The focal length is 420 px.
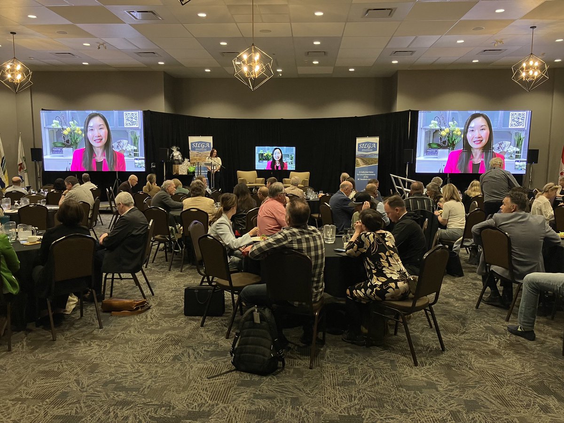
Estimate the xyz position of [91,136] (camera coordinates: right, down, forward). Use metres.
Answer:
(-6.11, -2.42, 13.52)

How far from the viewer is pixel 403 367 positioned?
3389 mm

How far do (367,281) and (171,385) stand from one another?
1.72m

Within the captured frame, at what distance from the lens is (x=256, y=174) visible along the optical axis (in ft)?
48.6

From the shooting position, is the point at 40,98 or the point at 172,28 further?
the point at 40,98

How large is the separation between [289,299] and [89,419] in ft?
5.13

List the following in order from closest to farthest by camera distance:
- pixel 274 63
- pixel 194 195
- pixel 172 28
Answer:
pixel 194 195 < pixel 172 28 < pixel 274 63

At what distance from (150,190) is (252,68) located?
3.55 m

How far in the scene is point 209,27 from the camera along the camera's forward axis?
8.73m

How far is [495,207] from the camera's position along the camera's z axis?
7176mm

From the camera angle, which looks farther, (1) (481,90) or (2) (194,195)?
(1) (481,90)

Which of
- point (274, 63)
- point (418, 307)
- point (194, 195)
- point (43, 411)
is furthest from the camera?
point (274, 63)

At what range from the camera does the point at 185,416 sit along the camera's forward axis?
8.92ft

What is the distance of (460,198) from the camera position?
20.9 feet

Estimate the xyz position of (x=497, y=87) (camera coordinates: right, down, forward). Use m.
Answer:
(6.68, -3.85, 13.05)

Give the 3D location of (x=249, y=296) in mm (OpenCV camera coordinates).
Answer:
(-279, 736, 3658)

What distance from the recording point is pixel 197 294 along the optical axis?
4453mm

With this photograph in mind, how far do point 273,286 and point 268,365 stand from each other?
595mm

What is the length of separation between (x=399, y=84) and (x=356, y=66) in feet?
5.13

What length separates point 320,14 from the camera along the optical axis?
7879 mm

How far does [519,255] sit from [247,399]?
304 cm

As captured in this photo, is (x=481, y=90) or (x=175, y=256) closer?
(x=175, y=256)

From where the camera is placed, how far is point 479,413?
9.03 feet
